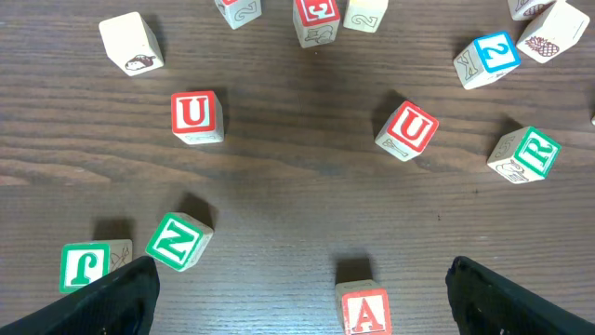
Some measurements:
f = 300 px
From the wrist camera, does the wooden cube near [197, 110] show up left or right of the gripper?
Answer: left
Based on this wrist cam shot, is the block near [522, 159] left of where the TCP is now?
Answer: nope
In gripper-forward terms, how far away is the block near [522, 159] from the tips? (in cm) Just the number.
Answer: 12.6
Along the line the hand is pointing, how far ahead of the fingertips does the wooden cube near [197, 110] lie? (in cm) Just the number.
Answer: 13.7
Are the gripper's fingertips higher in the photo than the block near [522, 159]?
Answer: nope
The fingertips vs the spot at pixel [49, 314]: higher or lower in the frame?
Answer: higher
